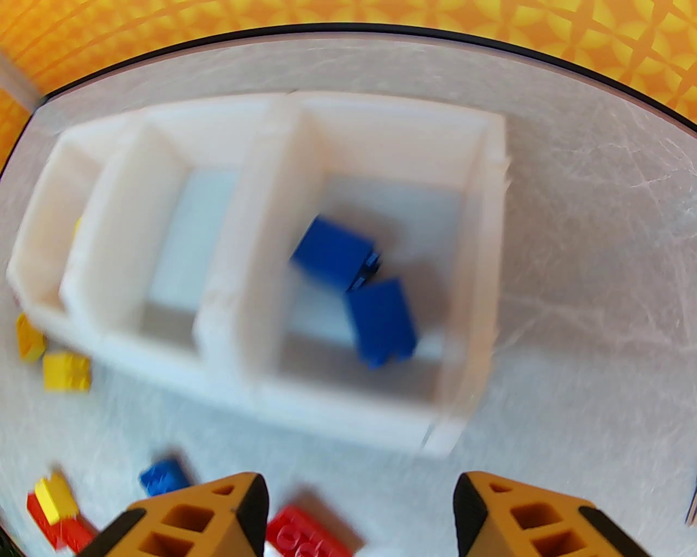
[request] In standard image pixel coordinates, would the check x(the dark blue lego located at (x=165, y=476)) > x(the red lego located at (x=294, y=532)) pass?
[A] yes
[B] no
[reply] [B] no
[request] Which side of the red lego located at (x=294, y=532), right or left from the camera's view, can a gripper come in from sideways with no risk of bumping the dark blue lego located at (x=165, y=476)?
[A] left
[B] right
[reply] [B] right
